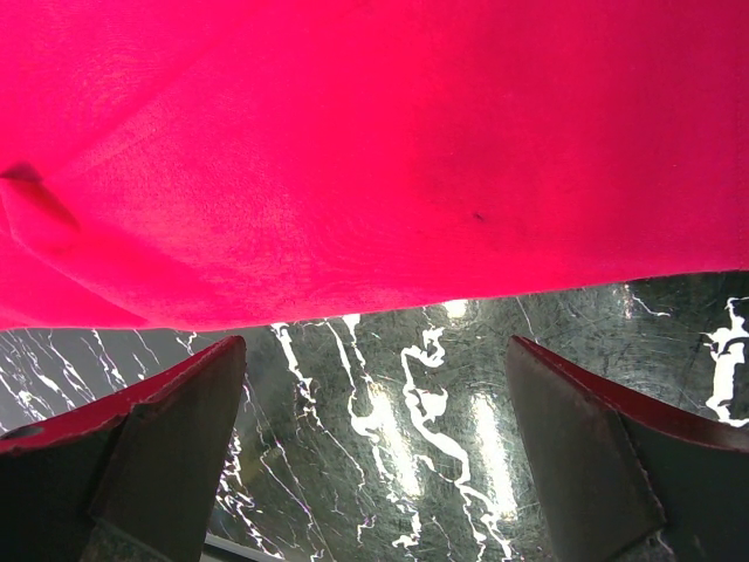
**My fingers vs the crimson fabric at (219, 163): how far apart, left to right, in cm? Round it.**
That's 7 cm left.

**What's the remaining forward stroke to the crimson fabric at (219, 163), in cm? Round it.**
8 cm.

